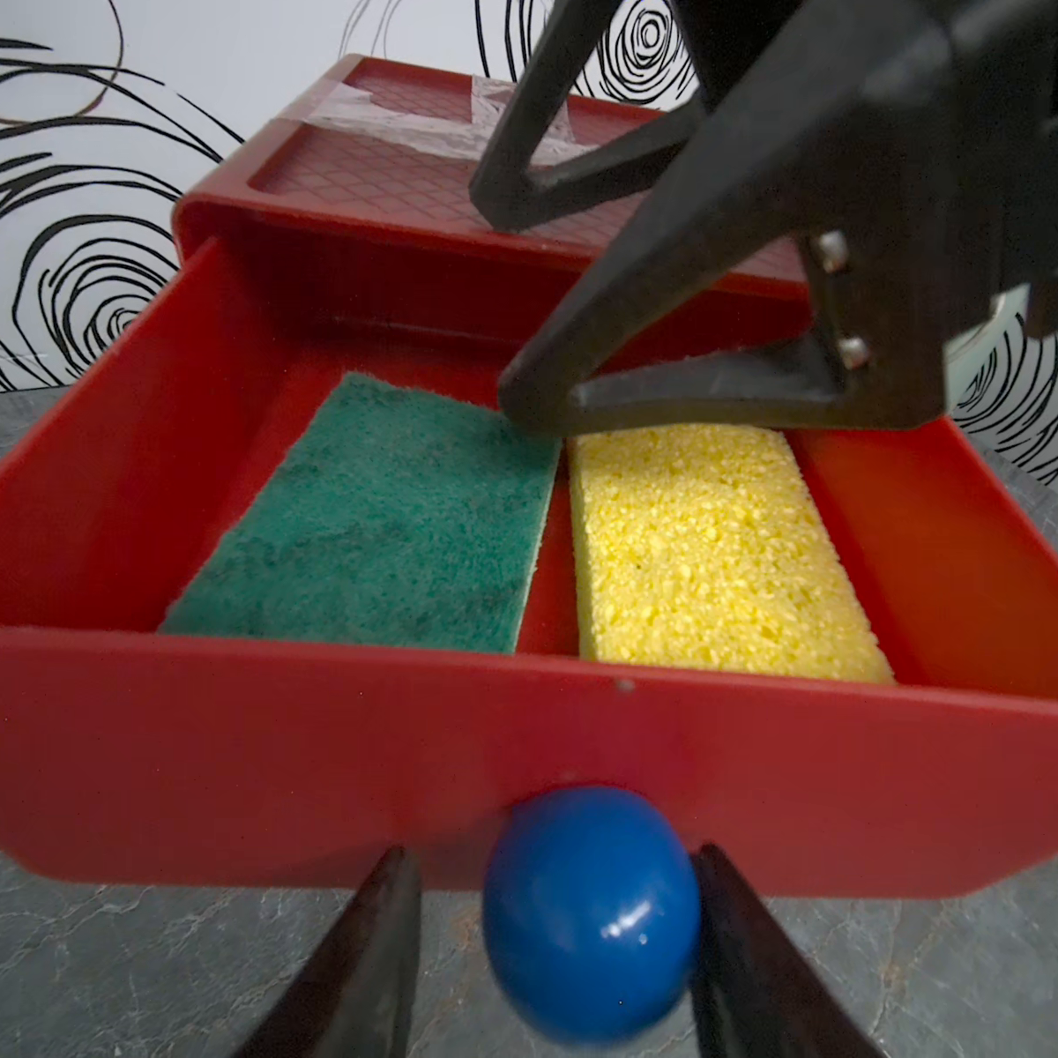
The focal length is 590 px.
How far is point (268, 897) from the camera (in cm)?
23.6
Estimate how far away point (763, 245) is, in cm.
8.0
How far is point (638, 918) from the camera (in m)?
0.074
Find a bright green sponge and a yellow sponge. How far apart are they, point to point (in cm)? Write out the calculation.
Bright green sponge: pixel (381, 548), depth ~ 13.6 cm
Yellow sponge: pixel (710, 570), depth ~ 14.3 cm
Gap across the image ~ 7.7 cm
Depth gap = 14.3 - 13.6 = 0.7 cm
Total distance = sqrt(gap across the image**2 + depth gap**2) = sqrt(7.7**2 + 0.7**2) = 7.7 cm
